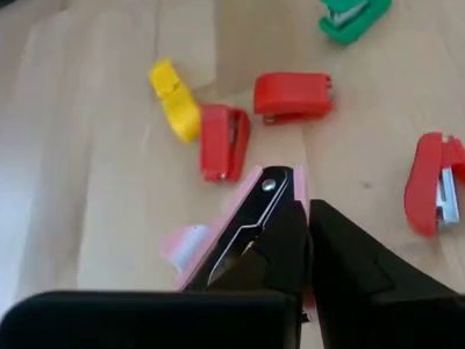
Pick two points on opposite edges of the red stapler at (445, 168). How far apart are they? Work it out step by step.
Actual size ≈ 3.6 cm
Edges: (440, 133), (454, 224)
Size in pixels = sqrt((454 - 440)^2 + (224 - 133)^2) = 92 px
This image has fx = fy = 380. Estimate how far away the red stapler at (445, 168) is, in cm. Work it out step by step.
Depth = focal length * actual size / size in pixels = 380 * 3.6 / 92 = 14.9 cm
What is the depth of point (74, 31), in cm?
31.5
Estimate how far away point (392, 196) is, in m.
0.17
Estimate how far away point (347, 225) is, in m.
0.09
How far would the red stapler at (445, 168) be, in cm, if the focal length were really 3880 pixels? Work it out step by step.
Depth = focal length * actual size / size in pixels = 3880 * 3.6 / 92 = 151.8 cm
